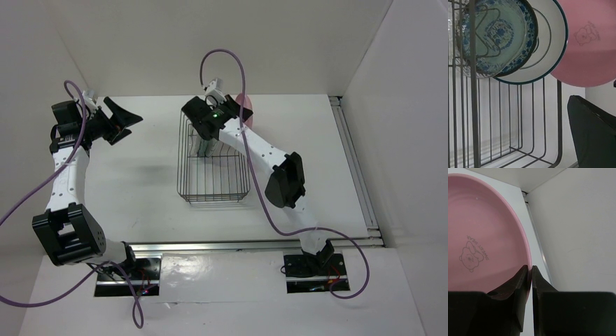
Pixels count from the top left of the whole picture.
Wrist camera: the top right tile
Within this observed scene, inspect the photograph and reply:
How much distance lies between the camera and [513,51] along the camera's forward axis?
0.401m

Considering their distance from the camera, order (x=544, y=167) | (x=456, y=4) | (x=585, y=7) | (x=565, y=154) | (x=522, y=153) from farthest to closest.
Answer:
1. (x=565, y=154)
2. (x=544, y=167)
3. (x=522, y=153)
4. (x=585, y=7)
5. (x=456, y=4)

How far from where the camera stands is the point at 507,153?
55.6 cm

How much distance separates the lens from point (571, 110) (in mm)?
146

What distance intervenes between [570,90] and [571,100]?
27.83 inches

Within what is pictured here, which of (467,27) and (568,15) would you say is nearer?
(467,27)

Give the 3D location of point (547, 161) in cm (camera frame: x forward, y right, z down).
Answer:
(66.6, 4.0, 20.6)

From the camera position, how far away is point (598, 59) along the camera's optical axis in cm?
49.1

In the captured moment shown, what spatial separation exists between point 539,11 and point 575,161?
2.034ft

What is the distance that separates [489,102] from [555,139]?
1.021ft

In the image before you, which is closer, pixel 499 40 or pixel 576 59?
pixel 499 40

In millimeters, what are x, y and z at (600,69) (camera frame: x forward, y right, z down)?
(485, 131, -29)

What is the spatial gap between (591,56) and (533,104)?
220 millimetres

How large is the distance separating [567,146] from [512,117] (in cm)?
32.1

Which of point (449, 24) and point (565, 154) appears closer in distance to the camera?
point (449, 24)

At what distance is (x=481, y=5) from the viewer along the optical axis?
1.336ft

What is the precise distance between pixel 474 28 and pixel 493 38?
8.9 centimetres

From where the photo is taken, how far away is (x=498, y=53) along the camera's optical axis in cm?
40.4

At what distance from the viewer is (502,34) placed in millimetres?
411

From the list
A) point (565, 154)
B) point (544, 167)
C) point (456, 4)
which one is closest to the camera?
point (456, 4)

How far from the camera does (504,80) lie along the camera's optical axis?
0.425 metres

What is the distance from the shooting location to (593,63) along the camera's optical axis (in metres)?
0.493

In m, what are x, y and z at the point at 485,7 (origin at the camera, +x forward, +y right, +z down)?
(0.406, -0.080, -0.131)
